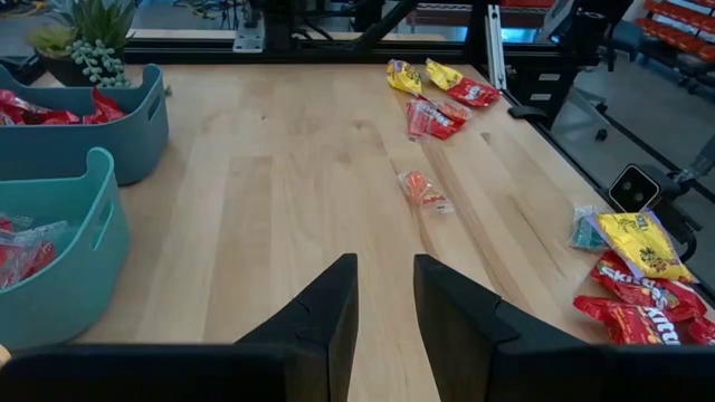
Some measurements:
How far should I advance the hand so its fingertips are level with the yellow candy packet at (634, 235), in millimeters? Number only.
207
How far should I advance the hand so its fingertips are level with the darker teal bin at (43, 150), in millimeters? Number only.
216
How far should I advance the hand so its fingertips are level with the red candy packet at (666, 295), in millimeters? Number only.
161
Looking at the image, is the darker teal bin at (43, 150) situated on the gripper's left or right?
left
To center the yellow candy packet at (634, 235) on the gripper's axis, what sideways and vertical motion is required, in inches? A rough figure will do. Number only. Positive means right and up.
+10, -3
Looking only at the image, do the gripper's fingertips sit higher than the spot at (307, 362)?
yes
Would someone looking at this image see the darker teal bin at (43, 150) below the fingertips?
no
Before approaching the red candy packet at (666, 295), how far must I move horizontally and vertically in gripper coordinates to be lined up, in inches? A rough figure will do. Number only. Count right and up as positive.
+10, -5
